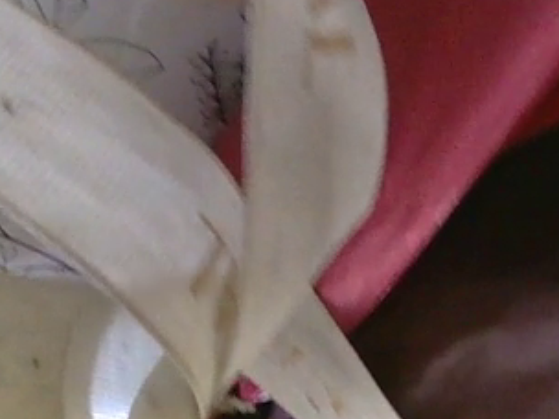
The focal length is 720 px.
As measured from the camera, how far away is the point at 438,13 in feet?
0.306

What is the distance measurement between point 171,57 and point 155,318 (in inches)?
2.04

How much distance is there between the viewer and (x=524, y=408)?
0.111 meters

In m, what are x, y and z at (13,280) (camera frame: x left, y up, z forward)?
(0.047, -0.013, 0.123)

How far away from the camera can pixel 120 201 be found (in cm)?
8.7

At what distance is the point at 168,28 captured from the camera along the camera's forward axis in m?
0.118

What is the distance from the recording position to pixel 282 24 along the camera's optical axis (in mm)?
85

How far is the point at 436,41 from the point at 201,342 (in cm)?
5.0

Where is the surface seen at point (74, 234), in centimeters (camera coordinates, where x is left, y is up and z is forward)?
(2.5, -0.3, 8.4)

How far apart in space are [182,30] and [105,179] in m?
0.045

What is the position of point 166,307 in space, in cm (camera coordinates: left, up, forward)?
(1.5, -1.3, 9.2)

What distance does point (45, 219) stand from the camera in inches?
3.24

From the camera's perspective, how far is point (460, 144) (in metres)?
0.096

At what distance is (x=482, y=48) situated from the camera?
3.58 inches

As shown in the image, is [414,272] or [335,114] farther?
[414,272]

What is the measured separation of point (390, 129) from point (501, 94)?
0.015 metres

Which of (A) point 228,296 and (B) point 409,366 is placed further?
(B) point 409,366

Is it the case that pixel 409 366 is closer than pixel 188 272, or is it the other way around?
pixel 188 272

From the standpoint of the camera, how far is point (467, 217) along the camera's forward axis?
116 mm

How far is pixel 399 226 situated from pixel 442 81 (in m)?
0.022
